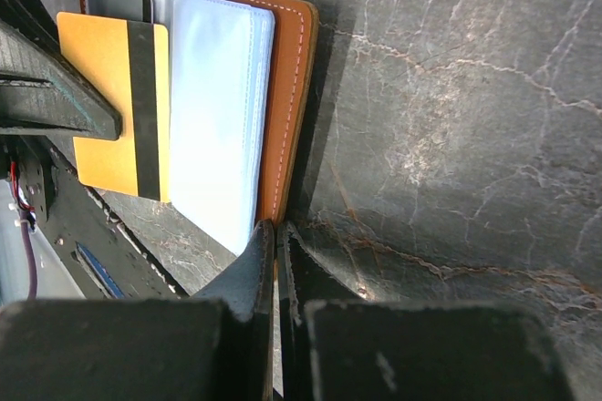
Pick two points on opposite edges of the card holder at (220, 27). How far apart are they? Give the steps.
True size ≈ 9.3 cm
Edges: (202, 228), (225, 0)
Size in pixels = √((225 − 202)² + (228 − 0)²) = 229 px
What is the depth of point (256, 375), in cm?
5.6
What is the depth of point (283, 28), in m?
0.121
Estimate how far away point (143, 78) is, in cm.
17.4
